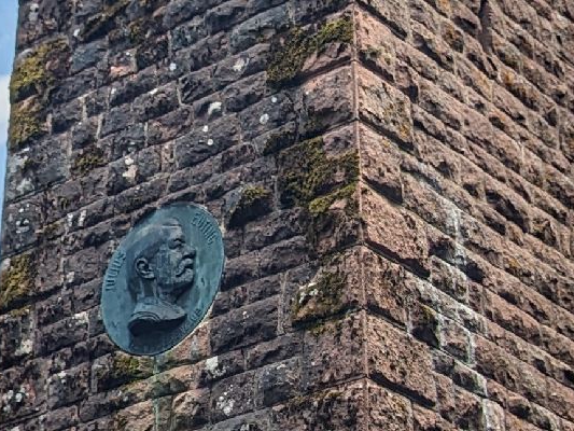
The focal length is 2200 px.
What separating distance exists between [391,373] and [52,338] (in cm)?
151

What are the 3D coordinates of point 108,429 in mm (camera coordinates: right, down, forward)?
(-605, 723, 7421)

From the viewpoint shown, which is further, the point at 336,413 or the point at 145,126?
the point at 145,126

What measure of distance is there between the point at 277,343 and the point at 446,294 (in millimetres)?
643

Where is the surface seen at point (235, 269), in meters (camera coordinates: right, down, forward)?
(-0.17, 0.18, 7.37)

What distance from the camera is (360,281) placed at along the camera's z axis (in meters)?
6.96

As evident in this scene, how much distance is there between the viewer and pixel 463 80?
26.9ft

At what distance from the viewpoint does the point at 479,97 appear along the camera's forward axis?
27.1 feet

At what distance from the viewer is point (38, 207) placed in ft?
27.0

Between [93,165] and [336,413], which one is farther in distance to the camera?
[93,165]

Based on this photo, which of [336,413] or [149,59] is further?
[149,59]

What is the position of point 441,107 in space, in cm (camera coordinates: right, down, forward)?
(55, -39, 791)

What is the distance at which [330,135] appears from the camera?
740cm

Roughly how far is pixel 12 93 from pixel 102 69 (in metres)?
0.51

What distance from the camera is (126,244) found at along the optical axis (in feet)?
25.5

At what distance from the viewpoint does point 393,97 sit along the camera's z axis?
766 centimetres

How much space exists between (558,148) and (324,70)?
4.61ft

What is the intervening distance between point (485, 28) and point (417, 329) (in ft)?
6.09

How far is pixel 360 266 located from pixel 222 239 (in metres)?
0.66

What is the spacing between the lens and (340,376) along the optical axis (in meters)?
6.79

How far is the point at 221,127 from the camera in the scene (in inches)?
306
